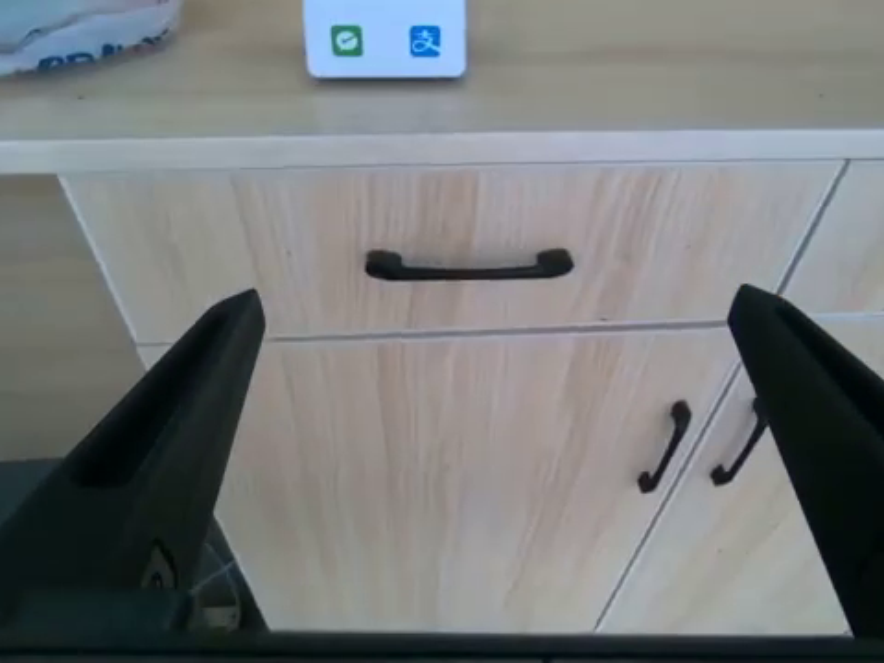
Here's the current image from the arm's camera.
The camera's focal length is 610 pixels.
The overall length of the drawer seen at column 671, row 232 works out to 46.0 cm.
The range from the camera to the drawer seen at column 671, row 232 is 40.1 cm.
